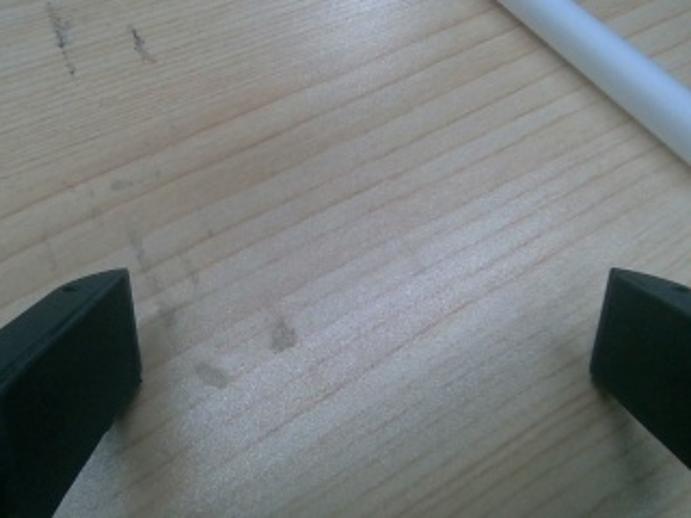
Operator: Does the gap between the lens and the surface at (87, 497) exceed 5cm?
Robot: Yes
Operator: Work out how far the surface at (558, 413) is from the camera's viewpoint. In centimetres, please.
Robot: Approximately 10.0cm.
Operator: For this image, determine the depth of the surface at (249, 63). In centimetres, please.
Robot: Roughly 13.6cm.
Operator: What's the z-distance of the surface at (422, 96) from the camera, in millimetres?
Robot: It's about 134mm away.
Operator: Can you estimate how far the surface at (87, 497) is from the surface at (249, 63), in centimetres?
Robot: I get 11.6cm.
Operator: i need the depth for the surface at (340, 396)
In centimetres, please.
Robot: It's roughly 9.8cm from the lens.
